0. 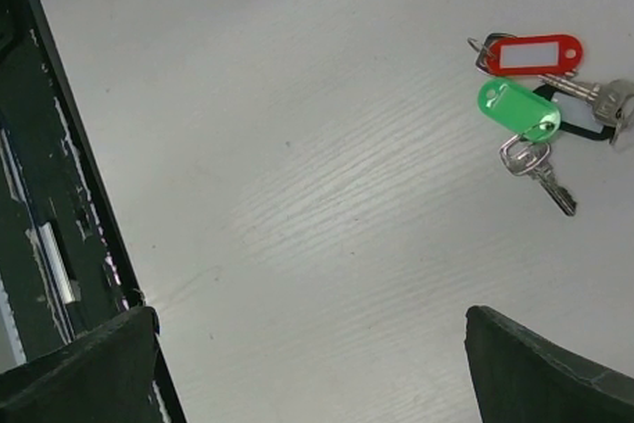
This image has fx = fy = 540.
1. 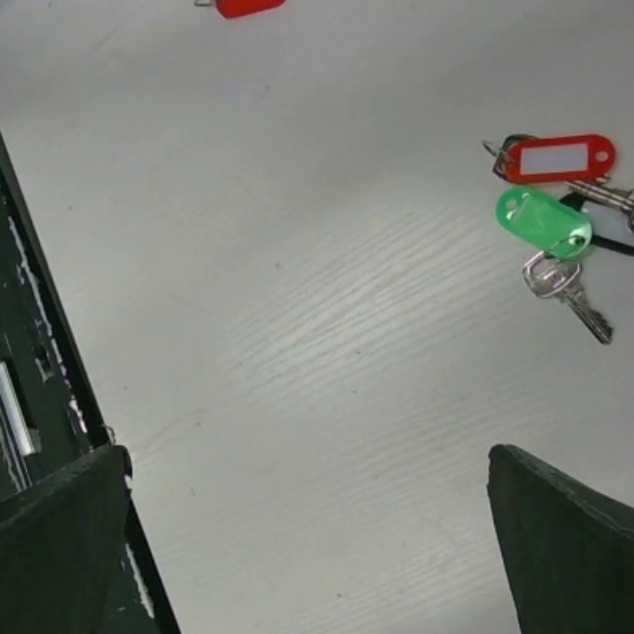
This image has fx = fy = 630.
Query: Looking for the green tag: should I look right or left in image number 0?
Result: right
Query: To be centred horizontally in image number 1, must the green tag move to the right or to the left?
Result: left
